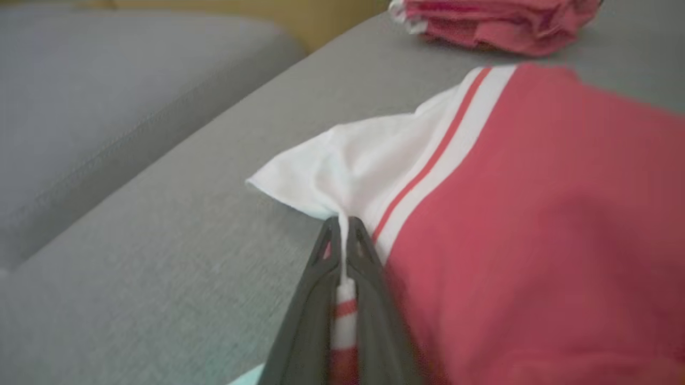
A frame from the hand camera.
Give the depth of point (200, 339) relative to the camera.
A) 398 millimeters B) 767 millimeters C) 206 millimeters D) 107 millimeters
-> D) 107 millimeters
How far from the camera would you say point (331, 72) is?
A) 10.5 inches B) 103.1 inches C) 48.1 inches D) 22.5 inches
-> A) 10.5 inches
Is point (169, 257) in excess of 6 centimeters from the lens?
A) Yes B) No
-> A) Yes
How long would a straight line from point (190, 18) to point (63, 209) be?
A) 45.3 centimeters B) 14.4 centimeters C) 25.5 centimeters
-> A) 45.3 centimeters
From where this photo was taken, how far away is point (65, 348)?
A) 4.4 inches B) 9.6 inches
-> A) 4.4 inches
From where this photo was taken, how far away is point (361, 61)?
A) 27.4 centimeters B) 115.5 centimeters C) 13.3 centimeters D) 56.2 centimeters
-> A) 27.4 centimeters
